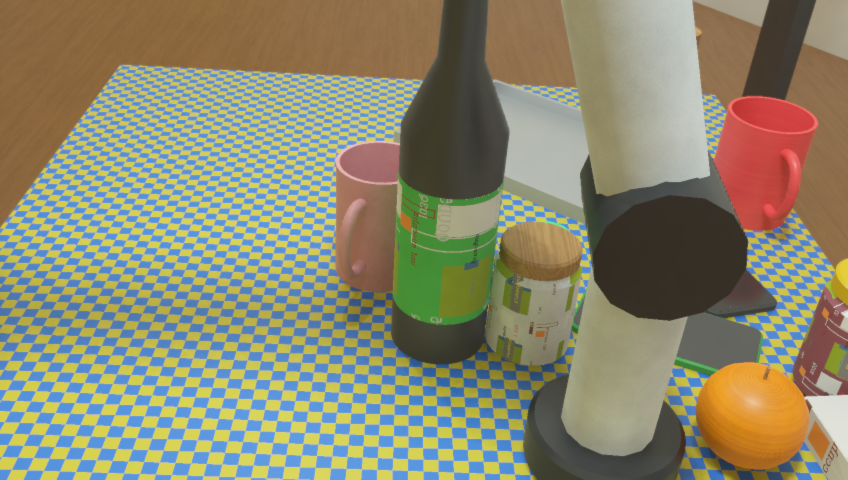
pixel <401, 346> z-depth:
27 inches.
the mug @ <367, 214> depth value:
28 inches.
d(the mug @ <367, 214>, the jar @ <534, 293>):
6 inches.
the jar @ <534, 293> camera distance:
25 inches.
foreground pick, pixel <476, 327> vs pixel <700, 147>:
Pixel <700, 147>.
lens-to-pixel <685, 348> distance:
27 inches.
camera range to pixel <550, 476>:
22 inches.
